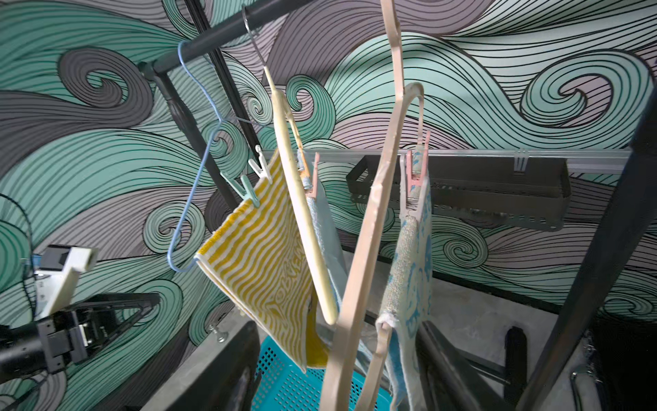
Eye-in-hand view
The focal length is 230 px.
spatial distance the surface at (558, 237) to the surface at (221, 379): 70.1 cm
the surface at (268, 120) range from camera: 80.5 cm
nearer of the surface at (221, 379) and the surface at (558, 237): The surface at (221, 379)
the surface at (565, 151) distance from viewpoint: 42.6 cm
